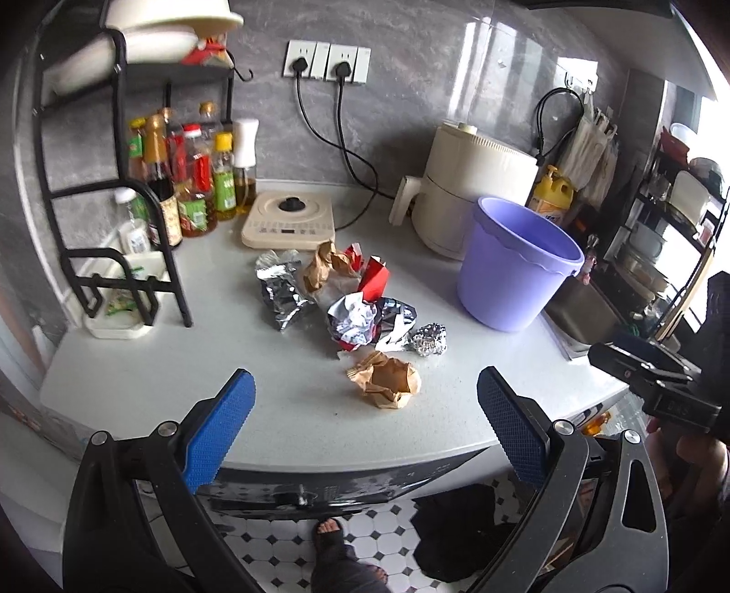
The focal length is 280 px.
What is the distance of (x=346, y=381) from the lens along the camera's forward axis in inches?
12.19

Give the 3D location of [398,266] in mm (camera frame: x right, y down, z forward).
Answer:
(62, -48, 502)

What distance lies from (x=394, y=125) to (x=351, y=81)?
5.63 inches

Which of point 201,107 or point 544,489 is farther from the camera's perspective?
point 201,107

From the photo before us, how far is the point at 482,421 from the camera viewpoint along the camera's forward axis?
0.290 meters

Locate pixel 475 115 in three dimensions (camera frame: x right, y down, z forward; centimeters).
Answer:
(27.1, -43.2, 54.6)

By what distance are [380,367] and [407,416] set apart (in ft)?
0.208

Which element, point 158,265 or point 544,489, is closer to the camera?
point 544,489

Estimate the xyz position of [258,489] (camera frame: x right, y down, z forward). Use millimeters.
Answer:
(-133, 246, 270)

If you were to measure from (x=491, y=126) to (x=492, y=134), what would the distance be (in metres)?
0.022

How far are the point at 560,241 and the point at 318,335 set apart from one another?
425 mm

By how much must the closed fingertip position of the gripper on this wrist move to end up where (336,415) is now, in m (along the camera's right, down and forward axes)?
(-0.028, 0.094, 0.144)

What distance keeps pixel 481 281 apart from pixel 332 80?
1.631ft

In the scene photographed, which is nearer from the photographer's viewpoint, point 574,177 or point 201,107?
point 201,107

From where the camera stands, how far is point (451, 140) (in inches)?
17.21

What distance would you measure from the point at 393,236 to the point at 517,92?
51.9 centimetres

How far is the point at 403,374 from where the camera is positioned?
28.6 cm

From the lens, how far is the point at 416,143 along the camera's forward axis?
0.591m

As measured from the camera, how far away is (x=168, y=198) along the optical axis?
14.74 inches

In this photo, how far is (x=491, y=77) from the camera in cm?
47.7

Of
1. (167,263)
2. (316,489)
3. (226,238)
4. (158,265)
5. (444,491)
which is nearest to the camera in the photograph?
(167,263)

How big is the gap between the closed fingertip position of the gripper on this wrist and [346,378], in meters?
0.193

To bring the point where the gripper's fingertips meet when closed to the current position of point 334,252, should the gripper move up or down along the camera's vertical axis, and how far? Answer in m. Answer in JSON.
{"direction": "up", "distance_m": 0.086}

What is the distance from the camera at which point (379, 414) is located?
0.933 ft

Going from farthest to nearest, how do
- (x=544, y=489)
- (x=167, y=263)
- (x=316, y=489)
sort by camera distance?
(x=316, y=489) → (x=167, y=263) → (x=544, y=489)

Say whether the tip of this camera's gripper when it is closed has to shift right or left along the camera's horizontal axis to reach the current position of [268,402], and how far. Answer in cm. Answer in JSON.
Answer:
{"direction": "left", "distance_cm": 10.1}

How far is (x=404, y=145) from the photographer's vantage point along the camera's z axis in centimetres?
59.0
